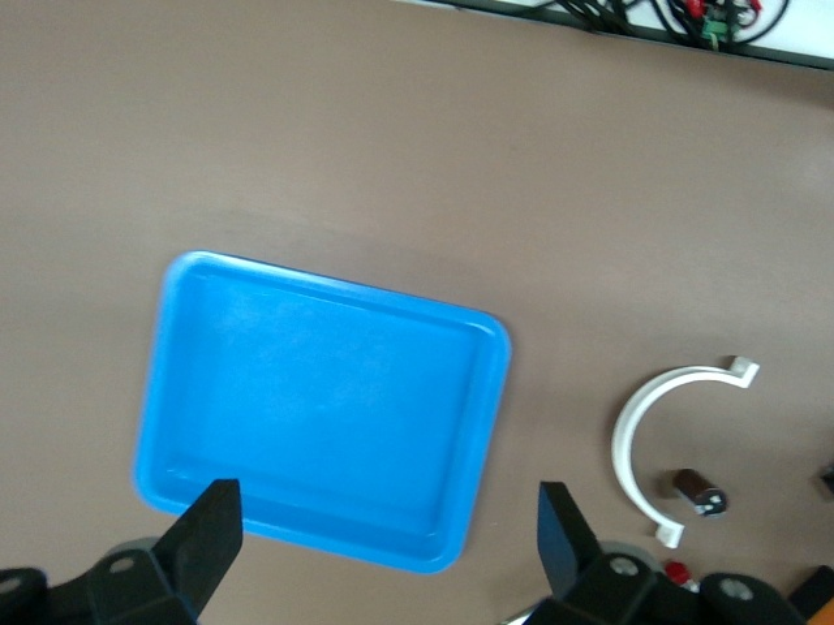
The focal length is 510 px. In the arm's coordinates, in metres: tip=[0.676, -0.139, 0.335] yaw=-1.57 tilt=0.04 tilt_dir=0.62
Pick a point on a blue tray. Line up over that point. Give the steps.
Blue tray: at (340, 396)
Spot straight below the gripper: (419, 361)
Gap right in the picture ≈ -0.079 m
Gap up in the picture ≈ -0.036 m
Picture right, in the arm's axes = (cos(yaw), sin(yaw)) = (cos(-1.57), sin(-1.57)) = (0.001, -1.000)
Picture up, in the arm's axes = (-sin(yaw), cos(yaw)) = (1.000, 0.001)
Move = gap right * picture right + gap up * picture up = -0.079 * (0.001, -1.000) + (-0.036) * (1.000, 0.001) = (-0.036, 0.079) m
Goal = tip + move = (0.676, -0.139) + (-0.036, 0.079) = (0.640, -0.060) m
Length of the move = sqrt((-0.036)^2 + 0.079^2) = 0.087 m
Lined up before the move (within 0.02 m)? 0.087 >= 0.02, so no
